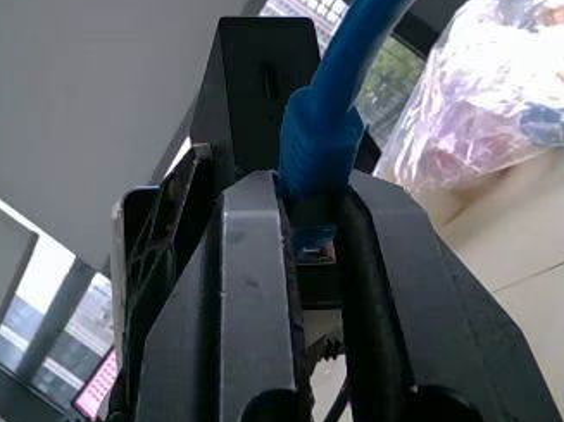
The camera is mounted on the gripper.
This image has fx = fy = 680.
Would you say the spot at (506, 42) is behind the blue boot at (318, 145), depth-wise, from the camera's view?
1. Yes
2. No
1.
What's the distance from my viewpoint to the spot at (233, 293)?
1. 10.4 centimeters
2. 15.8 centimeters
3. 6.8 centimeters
3.
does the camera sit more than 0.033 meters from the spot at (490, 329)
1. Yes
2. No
1.
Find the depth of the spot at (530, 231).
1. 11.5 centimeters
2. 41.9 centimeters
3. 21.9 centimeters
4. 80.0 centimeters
2.
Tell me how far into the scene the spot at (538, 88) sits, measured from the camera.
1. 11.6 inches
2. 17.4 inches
2.
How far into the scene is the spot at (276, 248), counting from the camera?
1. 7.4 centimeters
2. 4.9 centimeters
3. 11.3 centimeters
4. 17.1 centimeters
1.
